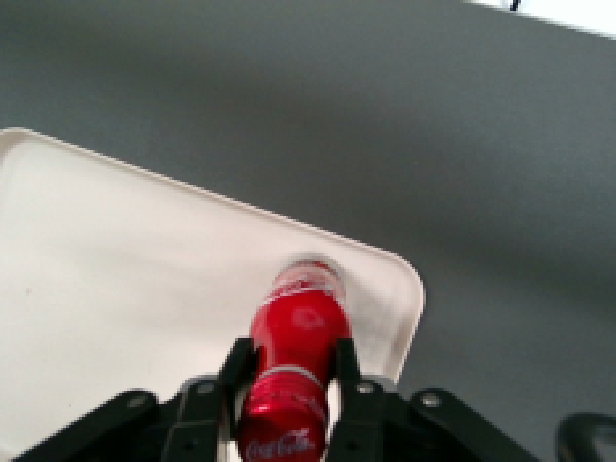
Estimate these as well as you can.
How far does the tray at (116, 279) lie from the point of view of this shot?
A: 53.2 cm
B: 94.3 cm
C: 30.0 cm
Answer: C
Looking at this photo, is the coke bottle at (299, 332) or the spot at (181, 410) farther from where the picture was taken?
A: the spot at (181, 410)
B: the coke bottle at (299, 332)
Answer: B
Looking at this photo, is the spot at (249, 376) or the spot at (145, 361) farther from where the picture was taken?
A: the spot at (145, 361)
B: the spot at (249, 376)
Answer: A
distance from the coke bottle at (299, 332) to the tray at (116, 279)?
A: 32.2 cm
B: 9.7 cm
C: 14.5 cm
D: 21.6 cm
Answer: D
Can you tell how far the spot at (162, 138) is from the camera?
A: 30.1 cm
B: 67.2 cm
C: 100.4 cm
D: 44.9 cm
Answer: A
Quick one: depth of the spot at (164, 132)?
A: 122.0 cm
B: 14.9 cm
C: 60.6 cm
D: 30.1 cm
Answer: D
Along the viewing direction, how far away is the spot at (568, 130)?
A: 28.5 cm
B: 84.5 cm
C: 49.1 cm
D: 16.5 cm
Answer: A
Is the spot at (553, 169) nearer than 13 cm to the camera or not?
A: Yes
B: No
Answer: B
